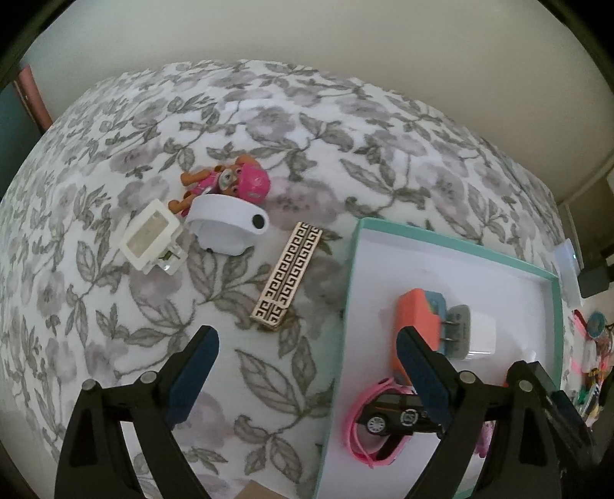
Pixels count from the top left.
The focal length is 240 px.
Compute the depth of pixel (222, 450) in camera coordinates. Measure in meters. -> 0.123
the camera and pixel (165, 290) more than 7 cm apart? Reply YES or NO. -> YES
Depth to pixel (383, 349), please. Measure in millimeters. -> 157
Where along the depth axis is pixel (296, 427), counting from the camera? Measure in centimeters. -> 13.6
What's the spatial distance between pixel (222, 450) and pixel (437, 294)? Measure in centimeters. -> 19.7
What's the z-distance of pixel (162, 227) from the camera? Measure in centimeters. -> 15.2
